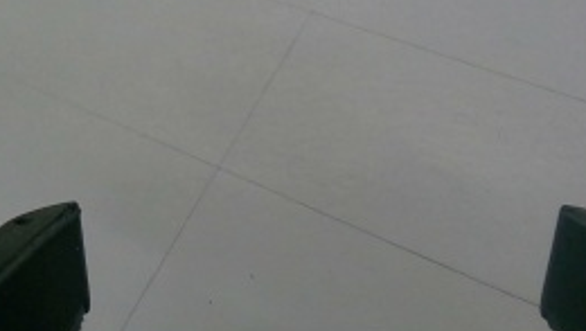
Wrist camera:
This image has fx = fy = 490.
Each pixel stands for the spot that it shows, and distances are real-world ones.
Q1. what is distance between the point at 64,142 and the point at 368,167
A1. 5.4 in

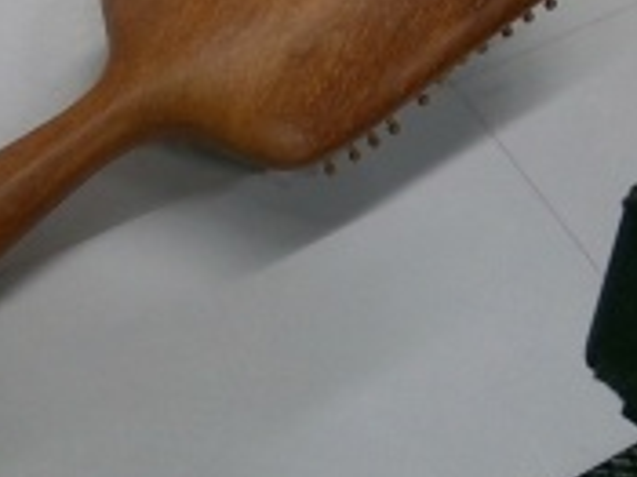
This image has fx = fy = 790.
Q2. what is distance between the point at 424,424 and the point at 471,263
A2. 1.9 in

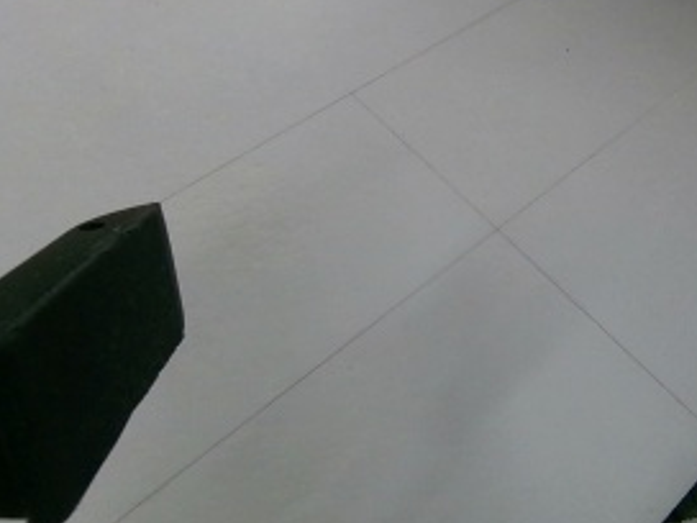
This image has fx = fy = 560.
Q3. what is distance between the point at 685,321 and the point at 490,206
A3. 3.3 in

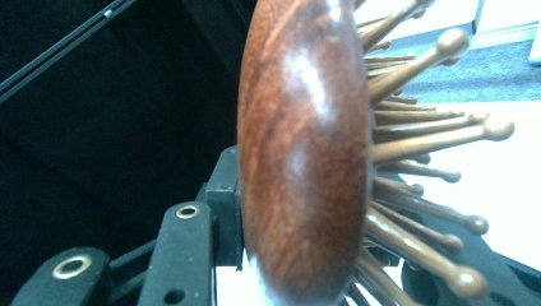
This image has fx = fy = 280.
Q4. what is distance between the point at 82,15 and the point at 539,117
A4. 48.6 in

